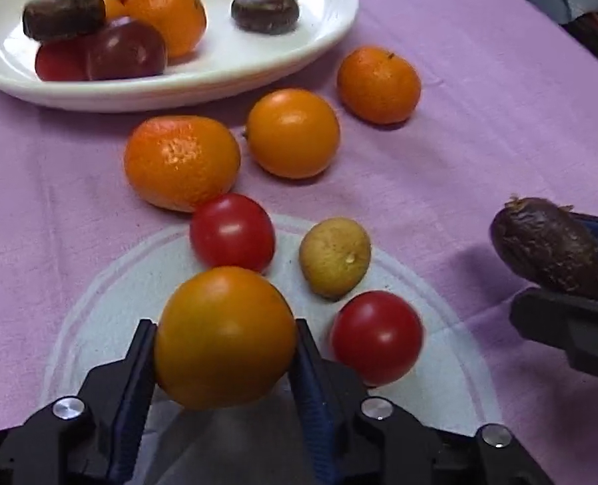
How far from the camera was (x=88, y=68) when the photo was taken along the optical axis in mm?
151

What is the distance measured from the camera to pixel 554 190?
0.199 metres

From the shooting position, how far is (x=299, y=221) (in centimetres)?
16.3

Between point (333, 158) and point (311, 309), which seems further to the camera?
point (333, 158)

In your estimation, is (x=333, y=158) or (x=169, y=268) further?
(x=333, y=158)

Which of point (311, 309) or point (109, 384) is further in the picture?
point (311, 309)

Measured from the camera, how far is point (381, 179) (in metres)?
0.183

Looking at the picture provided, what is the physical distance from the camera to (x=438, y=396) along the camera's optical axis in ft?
0.435

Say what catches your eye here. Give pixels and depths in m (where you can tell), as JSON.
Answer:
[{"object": "plate", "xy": [321, 36]}, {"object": "orange", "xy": [226, 338], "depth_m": 0.093}]

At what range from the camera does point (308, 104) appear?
0.158 m

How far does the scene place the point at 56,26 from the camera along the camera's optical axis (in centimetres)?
14.1

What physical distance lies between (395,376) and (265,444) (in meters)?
0.045

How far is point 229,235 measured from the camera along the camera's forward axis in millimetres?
130

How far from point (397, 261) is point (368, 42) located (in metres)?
0.167

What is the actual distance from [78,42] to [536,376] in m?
0.248

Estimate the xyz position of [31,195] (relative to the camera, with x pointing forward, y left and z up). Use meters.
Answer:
(0.148, 0.113, 0.020)

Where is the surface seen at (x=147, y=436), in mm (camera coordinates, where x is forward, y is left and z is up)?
(110, 44, -61)

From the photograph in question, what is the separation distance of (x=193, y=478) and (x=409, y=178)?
0.152 m
